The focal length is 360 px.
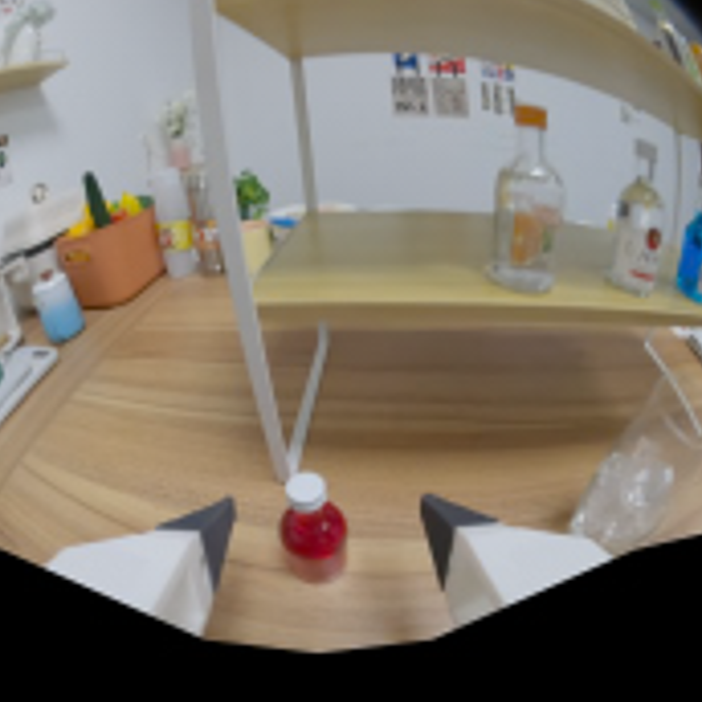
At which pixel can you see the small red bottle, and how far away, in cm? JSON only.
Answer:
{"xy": [312, 528], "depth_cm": 16.2}

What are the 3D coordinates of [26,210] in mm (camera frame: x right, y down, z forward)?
(-607, -261, 414)

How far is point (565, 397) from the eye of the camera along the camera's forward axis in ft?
1.070

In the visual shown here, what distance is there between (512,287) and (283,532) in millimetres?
175

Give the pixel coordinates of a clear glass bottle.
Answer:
(528, 202)

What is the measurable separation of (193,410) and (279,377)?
3.86 inches

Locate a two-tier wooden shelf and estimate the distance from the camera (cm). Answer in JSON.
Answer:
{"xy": [475, 271], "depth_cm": 19.7}

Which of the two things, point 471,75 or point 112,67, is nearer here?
point 112,67

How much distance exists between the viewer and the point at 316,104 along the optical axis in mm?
1545

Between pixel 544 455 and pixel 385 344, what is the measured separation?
0.224 m

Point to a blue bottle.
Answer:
(695, 255)

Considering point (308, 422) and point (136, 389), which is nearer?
point (308, 422)

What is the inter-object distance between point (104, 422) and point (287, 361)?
0.730ft

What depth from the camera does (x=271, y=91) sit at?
1.506m

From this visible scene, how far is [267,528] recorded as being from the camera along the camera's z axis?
0.758 feet

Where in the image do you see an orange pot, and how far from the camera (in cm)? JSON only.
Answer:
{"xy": [112, 255], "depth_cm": 49.0}

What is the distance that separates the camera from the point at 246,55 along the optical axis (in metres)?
1.368

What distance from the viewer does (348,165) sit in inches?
68.30

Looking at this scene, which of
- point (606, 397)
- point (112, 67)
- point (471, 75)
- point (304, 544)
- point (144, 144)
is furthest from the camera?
point (471, 75)

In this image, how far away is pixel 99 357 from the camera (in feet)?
1.367

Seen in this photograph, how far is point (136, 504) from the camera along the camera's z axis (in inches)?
9.32

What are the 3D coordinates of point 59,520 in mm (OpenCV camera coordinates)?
(-250, 157, 204)
